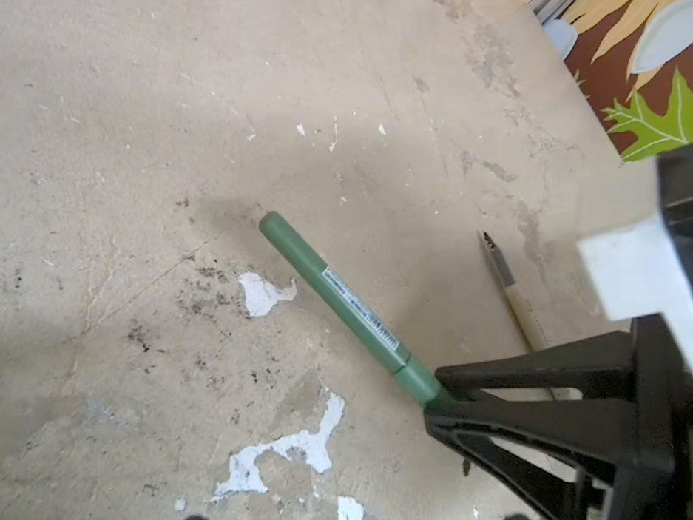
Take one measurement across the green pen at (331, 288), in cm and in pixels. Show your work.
Actual span ≈ 10.2 cm
Endpoints: (265, 217), (435, 400)
Apparent span = √((435 - 265)² + (400 - 217)²) = 250 px
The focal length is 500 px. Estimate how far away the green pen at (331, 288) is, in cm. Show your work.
Depth = focal length · actual span / apparent span = 500 · 10.2 / 250 = 20.4 cm
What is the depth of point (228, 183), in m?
0.25
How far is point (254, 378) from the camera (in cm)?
21.1
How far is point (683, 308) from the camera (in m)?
0.12
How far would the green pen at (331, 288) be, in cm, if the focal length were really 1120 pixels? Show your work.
Depth = focal length · actual span / apparent span = 1120 · 10.2 / 250 = 45.7 cm
